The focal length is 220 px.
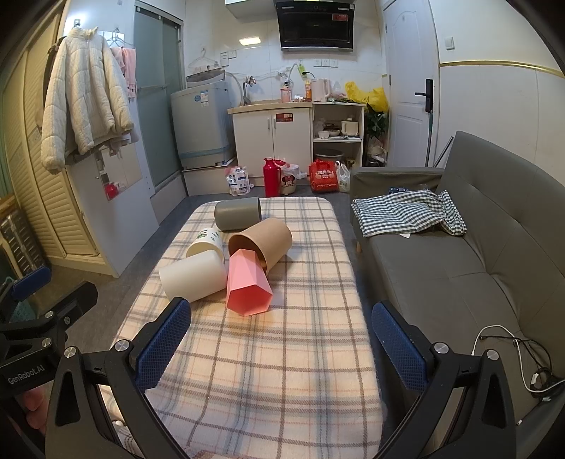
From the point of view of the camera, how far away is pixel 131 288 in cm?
103.7

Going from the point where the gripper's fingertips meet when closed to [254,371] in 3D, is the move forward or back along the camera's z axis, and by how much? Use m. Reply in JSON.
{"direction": "forward", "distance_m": 0.107}

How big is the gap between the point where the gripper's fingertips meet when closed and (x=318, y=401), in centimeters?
17.3

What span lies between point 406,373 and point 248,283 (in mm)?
240

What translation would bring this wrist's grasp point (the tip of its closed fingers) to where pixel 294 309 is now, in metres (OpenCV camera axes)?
(0.017, 0.072, 0.189)

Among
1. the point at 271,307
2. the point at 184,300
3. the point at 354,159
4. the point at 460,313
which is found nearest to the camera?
the point at 184,300

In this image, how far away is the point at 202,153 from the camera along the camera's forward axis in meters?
1.826

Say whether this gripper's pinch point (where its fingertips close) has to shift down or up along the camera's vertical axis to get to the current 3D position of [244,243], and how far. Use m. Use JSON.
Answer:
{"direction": "up", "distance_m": 0.028}

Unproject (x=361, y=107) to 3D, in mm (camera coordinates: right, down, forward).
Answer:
(730, -1209, 1655)

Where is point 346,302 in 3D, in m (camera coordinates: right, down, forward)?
(0.099, 0.100, 0.320)

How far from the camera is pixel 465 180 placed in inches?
28.19

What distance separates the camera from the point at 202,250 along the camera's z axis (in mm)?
359

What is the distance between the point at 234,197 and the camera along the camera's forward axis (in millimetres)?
1939

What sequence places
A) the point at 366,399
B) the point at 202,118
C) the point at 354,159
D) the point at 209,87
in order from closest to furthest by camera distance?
the point at 366,399 → the point at 209,87 → the point at 202,118 → the point at 354,159

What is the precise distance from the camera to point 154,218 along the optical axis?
151.5 centimetres

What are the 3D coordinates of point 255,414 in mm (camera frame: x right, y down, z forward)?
(-31, 203, 188)

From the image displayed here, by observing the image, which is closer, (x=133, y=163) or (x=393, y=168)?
(x=393, y=168)

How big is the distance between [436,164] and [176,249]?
4.593 ft

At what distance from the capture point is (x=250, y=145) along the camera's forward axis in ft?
6.125

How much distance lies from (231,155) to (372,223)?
5.356ft

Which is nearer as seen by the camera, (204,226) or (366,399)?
(366,399)

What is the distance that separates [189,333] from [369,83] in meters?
2.500

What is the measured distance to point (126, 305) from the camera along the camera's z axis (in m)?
0.931

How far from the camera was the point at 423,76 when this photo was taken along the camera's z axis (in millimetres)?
984

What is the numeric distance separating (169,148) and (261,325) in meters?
2.013

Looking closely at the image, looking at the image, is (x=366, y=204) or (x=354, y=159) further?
(x=354, y=159)

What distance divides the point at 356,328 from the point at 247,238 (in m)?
0.223
